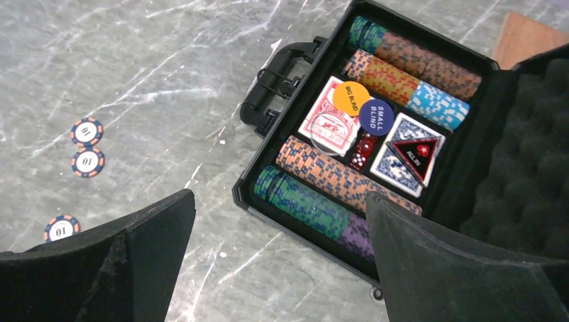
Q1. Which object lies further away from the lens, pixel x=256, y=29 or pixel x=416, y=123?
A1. Pixel x=256, y=29.

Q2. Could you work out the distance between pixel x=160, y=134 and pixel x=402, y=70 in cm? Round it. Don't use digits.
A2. Thirty-three centimetres.

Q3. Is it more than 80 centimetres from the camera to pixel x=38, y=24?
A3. No.

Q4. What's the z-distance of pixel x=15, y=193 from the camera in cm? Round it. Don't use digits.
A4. Thirty-six centimetres.

